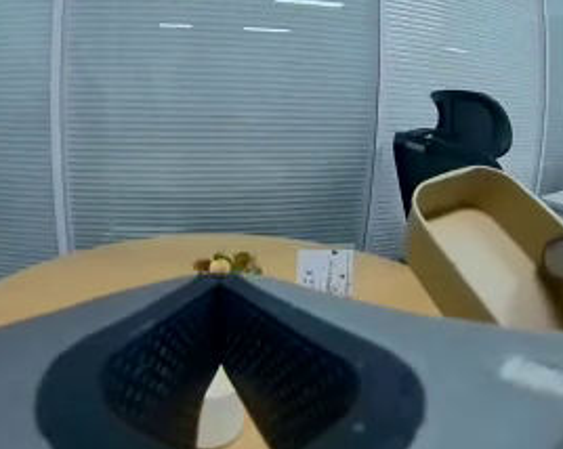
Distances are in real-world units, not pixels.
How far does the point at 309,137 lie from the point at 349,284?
606mm

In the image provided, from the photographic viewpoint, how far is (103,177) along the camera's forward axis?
0.86 m

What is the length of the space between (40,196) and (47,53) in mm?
450

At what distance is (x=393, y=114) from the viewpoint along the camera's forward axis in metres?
1.07

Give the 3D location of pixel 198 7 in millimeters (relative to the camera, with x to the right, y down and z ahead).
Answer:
(-225, -622, 747)

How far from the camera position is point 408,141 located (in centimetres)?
88.5

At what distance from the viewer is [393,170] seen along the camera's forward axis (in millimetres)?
1149

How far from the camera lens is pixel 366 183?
1140mm

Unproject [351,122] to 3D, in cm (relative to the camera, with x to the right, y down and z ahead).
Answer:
(24.4, -32.8, 103.6)

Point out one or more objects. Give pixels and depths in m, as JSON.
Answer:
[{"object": "container", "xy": [496, 246], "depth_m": 0.252}]

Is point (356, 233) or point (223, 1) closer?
point (223, 1)

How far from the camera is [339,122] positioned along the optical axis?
102.1cm

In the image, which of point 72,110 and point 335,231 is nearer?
point 72,110

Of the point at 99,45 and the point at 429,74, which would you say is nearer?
the point at 99,45

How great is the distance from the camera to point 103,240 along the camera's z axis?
935 millimetres

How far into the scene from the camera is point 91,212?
2.922 ft

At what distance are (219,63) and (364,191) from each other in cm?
66.9

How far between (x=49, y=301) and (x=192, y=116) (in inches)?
24.66
